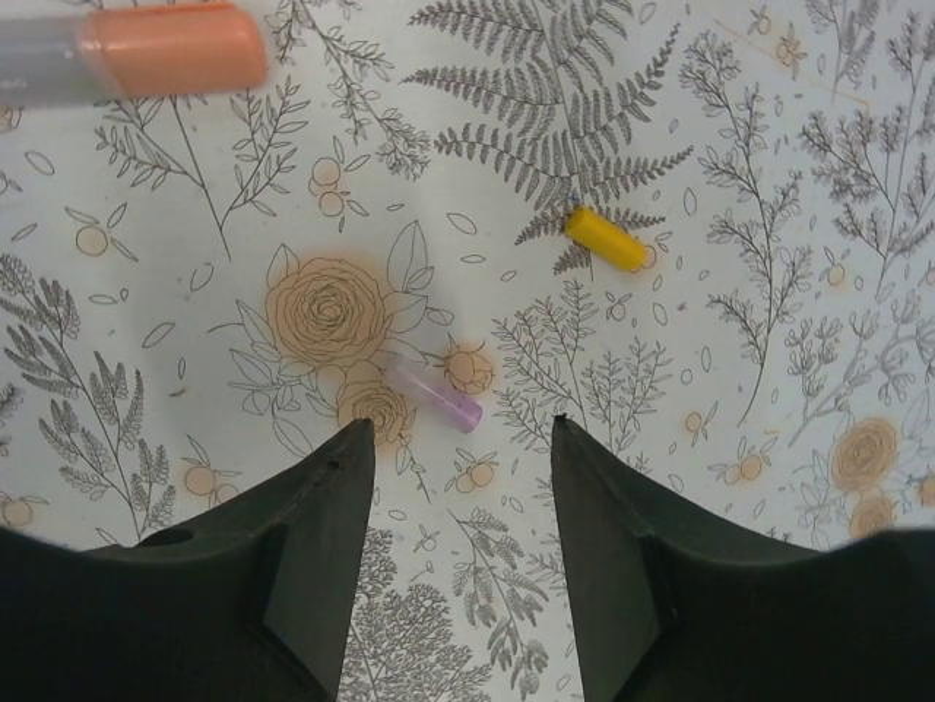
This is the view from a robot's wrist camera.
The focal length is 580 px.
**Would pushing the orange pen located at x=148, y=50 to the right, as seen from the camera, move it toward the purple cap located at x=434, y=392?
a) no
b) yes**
b) yes

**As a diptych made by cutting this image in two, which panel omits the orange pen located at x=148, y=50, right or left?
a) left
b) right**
b) right

